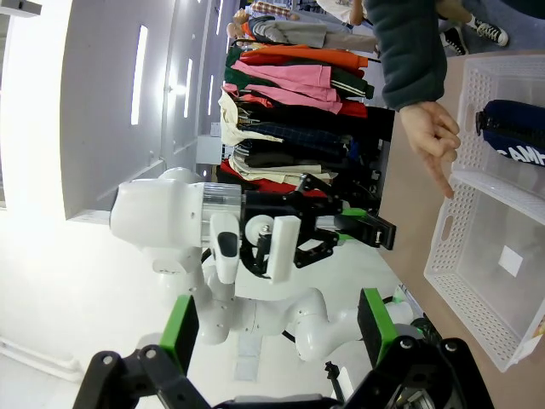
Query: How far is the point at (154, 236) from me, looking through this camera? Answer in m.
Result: 0.36 meters
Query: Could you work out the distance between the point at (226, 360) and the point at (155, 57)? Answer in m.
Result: 3.13 meters
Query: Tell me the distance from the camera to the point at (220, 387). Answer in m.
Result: 2.28 meters
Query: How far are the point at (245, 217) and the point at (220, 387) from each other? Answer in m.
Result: 2.46 meters
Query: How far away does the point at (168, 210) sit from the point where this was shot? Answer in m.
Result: 0.36 meters
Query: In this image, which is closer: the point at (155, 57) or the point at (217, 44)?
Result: The point at (155, 57)
